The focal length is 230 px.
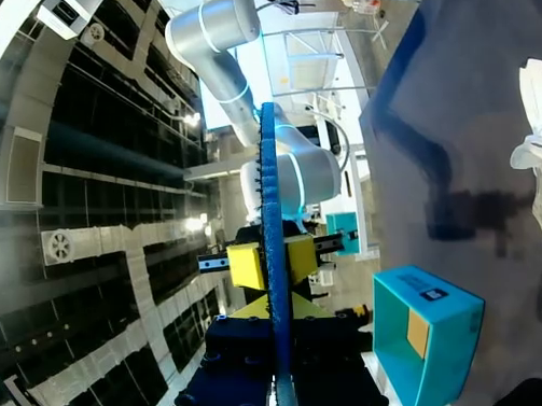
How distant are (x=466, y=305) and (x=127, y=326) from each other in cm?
594.9

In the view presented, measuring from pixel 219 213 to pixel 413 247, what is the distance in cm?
755.6

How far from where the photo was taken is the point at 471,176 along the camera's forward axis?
309mm

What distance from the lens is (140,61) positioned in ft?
14.903

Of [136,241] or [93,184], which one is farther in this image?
[136,241]

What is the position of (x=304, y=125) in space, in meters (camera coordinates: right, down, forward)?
(0.677, -1.607, 4.491)

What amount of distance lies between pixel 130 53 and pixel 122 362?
24.844ft

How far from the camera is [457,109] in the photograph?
30.9 centimetres

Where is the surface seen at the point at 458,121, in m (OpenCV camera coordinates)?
(0.368, -0.166, 0.316)

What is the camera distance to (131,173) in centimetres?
488.6

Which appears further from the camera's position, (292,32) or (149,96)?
(149,96)

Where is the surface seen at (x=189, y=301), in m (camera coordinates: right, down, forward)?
(-2.666, 3.124, 6.515)

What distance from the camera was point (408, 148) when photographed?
55.9cm

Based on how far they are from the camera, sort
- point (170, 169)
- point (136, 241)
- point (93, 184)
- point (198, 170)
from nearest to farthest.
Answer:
1. point (93, 184)
2. point (136, 241)
3. point (170, 169)
4. point (198, 170)

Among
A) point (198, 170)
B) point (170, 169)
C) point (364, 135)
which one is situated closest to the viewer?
point (364, 135)

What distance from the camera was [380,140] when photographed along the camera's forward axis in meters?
0.760

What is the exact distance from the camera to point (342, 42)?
2462mm

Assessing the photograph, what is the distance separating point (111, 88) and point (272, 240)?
598.2 cm

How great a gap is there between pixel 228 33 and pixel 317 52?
322.0 cm

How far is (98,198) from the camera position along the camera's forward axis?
12.757 feet

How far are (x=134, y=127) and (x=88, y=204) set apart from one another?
226.9cm

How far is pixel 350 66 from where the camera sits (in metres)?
2.438

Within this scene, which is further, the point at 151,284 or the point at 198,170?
the point at 198,170
